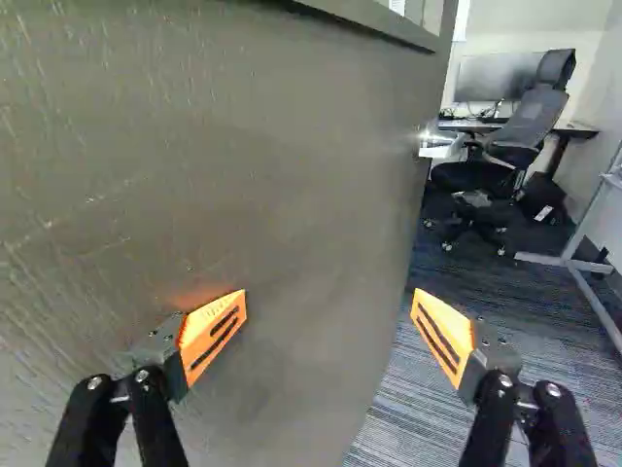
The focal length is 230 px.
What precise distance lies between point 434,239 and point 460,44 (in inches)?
72.64

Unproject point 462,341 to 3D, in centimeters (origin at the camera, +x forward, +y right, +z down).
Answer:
(12.3, 7.6, 5.3)

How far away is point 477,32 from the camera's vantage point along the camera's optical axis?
201.9 cm

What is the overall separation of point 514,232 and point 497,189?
702 mm

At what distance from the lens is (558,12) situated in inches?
69.36

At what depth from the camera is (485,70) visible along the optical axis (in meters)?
2.062

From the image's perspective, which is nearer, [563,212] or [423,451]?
[423,451]

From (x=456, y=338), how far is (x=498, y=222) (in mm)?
2472

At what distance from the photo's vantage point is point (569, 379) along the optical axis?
0.968 m

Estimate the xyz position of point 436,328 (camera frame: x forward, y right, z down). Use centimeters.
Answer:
(14.4, 7.3, 5.4)

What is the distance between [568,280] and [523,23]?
2148 mm

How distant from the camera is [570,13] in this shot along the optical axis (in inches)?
68.34

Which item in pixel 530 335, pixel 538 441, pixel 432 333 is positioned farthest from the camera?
pixel 530 335

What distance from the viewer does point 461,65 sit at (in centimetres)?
211.2

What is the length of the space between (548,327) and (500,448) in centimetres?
162.6

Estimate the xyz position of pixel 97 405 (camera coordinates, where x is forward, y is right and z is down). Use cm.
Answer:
(9.2, -9.1, 6.7)

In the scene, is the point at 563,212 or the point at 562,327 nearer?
the point at 562,327

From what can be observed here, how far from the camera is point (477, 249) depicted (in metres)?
1.769

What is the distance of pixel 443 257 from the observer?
1.718 metres

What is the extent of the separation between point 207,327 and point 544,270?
210.4cm

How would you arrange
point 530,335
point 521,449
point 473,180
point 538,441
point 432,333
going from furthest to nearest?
point 473,180
point 530,335
point 521,449
point 432,333
point 538,441

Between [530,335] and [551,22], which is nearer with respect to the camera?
[530,335]

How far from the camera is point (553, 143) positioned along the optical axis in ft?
7.092
